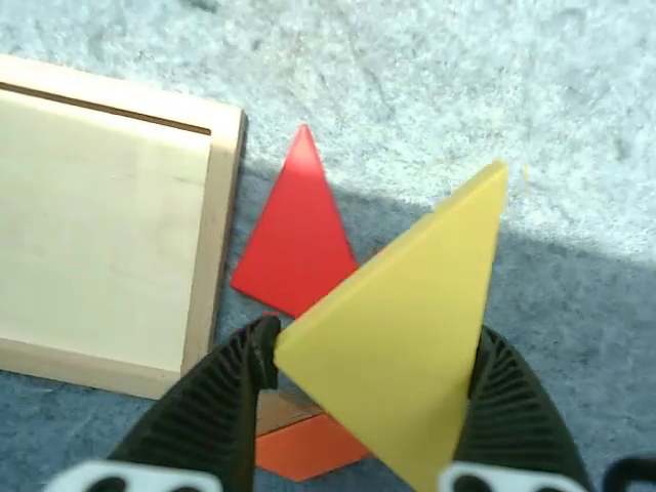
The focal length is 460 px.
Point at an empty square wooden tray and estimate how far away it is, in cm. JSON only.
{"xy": [206, 267], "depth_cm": 17.5}
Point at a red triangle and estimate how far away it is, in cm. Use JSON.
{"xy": [298, 236], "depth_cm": 17.2}
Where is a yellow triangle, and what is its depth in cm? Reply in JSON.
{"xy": [410, 339], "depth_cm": 11.5}
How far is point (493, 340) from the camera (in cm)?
11.7
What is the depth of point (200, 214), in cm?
17.5
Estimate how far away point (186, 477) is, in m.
0.072
